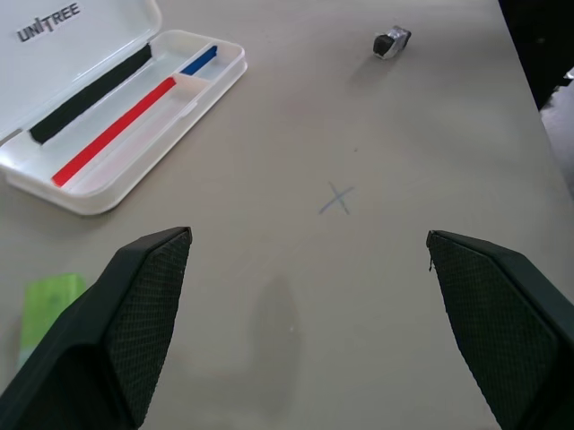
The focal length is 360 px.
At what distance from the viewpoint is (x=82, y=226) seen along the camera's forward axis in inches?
8.06

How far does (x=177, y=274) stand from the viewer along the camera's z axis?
0.301 feet

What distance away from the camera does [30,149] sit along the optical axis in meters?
0.24

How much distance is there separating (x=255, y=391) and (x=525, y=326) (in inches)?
4.65

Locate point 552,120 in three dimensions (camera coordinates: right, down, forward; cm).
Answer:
(19.8, -7.2, 26.0)

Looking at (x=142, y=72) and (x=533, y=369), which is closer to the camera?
(x=533, y=369)

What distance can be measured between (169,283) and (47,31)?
284 mm

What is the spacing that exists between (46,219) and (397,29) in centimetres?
31.8

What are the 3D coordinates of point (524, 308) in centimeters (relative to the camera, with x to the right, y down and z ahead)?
(4.3, 1.7, 6.4)

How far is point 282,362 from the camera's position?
158 millimetres

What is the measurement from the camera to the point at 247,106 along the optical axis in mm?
272

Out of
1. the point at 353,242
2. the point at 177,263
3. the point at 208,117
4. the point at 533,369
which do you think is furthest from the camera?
the point at 208,117

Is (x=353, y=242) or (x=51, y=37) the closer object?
(x=353, y=242)

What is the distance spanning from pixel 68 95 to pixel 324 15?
0.808 ft

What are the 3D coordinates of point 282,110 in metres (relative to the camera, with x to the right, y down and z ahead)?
(-0.004, -0.080, 0.267)

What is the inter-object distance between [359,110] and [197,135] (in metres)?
0.12

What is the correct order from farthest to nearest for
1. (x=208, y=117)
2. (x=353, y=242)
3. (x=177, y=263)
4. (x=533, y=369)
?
(x=208, y=117), (x=353, y=242), (x=177, y=263), (x=533, y=369)

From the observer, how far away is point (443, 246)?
9.5 cm

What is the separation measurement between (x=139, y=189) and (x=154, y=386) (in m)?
0.17

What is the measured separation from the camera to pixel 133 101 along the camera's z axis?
273 mm

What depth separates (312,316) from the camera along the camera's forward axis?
0.17 metres

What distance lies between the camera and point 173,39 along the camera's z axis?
313mm

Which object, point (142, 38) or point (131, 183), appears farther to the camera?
point (142, 38)
